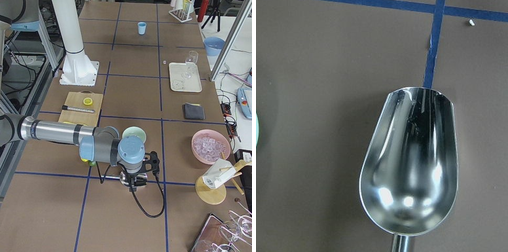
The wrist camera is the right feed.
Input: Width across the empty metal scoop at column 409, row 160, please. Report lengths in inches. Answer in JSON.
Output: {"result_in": 3.7}
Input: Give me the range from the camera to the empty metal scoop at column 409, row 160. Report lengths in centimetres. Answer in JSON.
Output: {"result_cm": 31.3}
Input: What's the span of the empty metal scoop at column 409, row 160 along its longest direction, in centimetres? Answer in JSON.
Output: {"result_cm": 14.9}
